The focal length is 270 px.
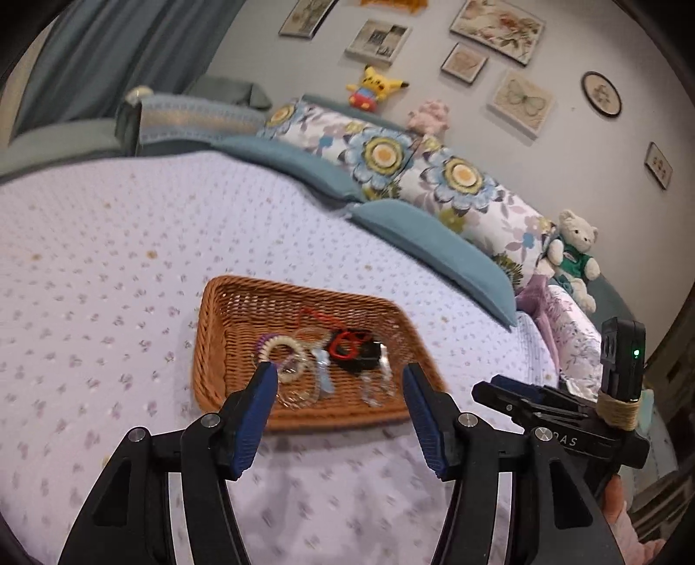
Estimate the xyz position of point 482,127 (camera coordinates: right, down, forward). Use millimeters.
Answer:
(677, -814, 971)

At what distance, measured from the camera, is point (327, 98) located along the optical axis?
1134 millimetres

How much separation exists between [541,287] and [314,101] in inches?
53.04

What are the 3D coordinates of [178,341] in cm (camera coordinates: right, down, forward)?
(-19.2, 5.2, 27.1)

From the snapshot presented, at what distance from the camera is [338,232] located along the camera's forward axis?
2.405ft

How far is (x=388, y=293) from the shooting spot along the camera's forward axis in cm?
60.3

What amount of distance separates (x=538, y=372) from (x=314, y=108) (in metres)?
1.366

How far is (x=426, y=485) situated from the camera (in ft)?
0.809

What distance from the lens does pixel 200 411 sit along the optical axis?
22.2cm

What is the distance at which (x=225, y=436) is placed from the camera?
0.070 meters

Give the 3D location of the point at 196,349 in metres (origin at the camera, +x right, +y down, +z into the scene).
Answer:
(-0.133, 0.048, 0.216)

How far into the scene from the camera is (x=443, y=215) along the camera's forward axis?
902 millimetres

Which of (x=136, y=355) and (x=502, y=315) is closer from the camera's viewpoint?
(x=136, y=355)

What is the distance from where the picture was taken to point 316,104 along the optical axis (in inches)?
42.70

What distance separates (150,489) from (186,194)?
2.243 feet

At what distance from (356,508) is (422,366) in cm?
20.7

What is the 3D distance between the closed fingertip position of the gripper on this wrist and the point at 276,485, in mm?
163

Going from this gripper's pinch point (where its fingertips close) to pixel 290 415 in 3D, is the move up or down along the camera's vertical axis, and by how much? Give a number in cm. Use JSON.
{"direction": "down", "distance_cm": 6.5}

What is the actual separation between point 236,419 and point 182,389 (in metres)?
0.206

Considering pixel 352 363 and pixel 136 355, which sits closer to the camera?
pixel 136 355

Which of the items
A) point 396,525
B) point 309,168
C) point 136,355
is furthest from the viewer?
point 309,168

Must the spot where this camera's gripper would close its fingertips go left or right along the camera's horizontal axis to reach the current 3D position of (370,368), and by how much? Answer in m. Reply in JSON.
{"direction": "right", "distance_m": 0.037}

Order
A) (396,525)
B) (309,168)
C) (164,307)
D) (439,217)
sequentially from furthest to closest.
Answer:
(439,217) → (309,168) → (164,307) → (396,525)

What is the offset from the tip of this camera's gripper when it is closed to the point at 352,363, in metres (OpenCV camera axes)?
(0.013, 0.046, 0.192)

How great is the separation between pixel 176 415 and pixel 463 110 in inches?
58.57

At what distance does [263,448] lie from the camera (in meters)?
0.223

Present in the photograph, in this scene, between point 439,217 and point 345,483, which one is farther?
point 439,217
